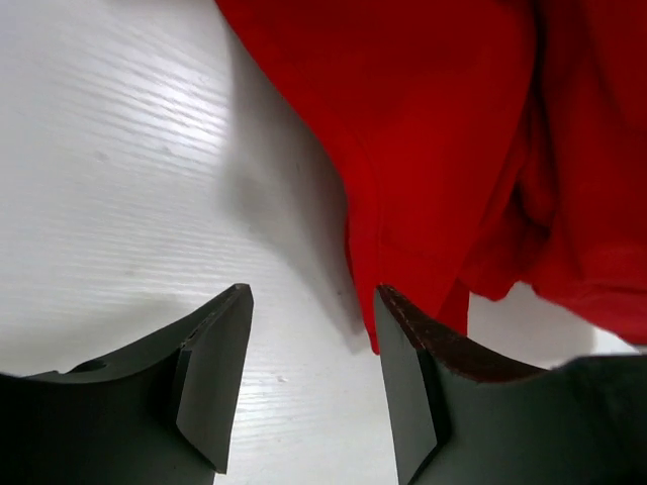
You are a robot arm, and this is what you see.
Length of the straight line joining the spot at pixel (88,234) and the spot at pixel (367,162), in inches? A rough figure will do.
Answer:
4 in
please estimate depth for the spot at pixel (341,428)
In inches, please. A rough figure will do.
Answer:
9 in
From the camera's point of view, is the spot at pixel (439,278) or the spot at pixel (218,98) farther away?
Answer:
The spot at pixel (439,278)
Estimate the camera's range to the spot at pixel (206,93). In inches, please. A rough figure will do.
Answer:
7 in
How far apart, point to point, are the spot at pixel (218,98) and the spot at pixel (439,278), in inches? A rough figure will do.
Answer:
5 in
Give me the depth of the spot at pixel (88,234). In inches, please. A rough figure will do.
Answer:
6 in
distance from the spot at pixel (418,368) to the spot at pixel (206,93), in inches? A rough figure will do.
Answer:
6 in
